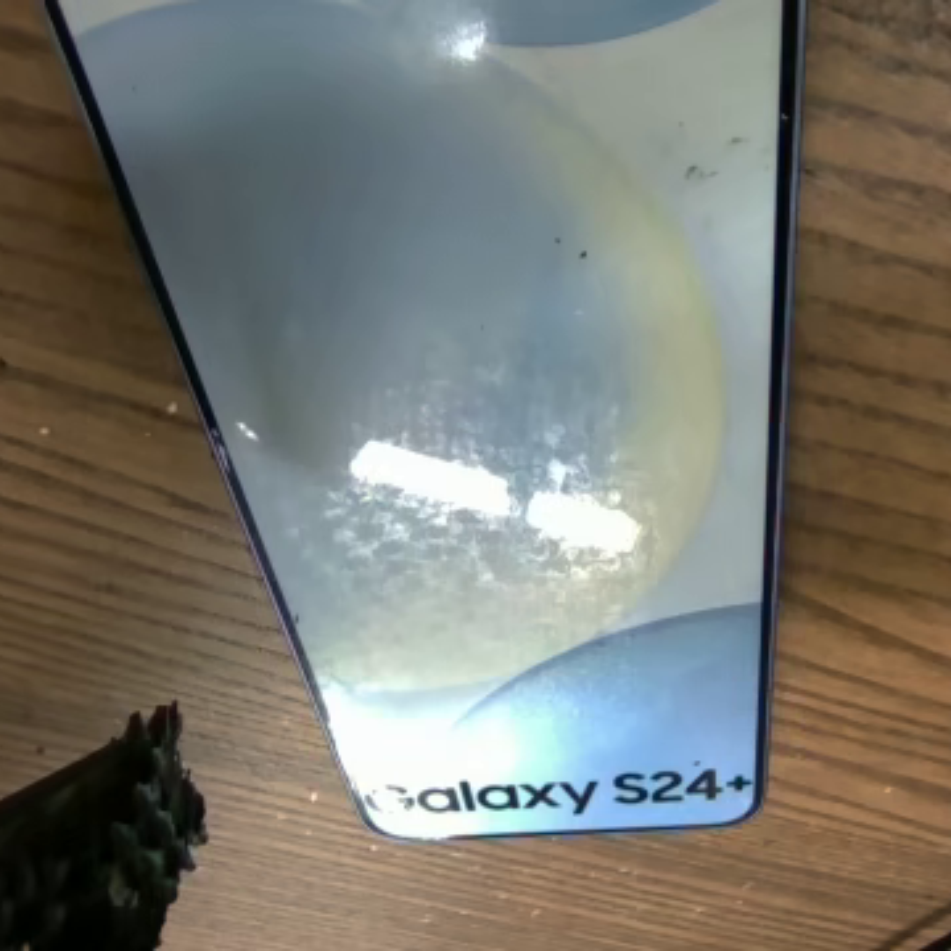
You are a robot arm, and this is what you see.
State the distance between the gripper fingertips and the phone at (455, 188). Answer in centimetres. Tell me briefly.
Distance from the fingertips to the phone: 6.8 cm.
